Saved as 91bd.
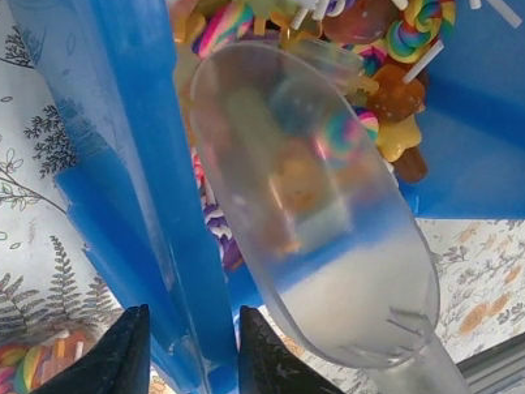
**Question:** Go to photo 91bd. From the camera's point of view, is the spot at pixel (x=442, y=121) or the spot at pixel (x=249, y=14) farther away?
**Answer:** The spot at pixel (x=442, y=121)

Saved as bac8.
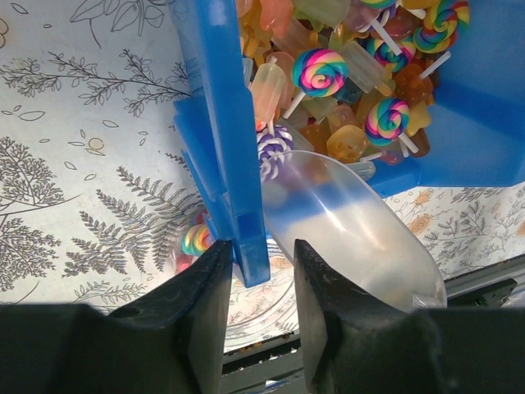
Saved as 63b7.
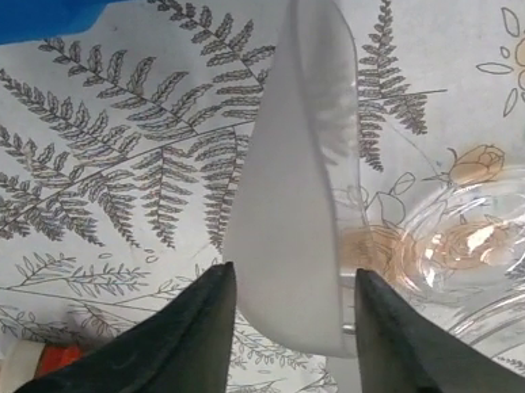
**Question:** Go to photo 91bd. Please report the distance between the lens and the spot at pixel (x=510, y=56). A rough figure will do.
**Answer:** ~20 cm

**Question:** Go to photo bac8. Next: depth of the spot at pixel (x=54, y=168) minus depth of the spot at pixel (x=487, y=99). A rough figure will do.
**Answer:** ~3 cm

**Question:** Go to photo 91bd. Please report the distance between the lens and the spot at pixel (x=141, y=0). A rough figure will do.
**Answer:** ~8 cm

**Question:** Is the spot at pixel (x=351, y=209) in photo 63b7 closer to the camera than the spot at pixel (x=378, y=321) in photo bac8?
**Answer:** No

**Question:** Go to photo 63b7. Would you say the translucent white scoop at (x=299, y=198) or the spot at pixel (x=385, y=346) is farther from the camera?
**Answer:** The translucent white scoop at (x=299, y=198)

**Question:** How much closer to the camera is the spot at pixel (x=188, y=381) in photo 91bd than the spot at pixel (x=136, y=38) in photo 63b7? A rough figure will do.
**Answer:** 2 cm

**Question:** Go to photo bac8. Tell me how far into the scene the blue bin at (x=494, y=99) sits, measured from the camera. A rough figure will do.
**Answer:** ~16 cm

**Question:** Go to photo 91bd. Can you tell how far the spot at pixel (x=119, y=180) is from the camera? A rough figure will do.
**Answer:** ~16 cm

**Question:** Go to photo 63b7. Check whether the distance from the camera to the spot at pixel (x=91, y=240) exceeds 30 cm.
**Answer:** No

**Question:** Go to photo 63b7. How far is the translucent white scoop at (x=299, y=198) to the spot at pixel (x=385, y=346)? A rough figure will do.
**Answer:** ~11 cm

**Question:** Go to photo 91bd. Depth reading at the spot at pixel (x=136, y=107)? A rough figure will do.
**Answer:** ~9 cm

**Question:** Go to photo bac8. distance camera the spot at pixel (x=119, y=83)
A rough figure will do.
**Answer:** ~19 cm

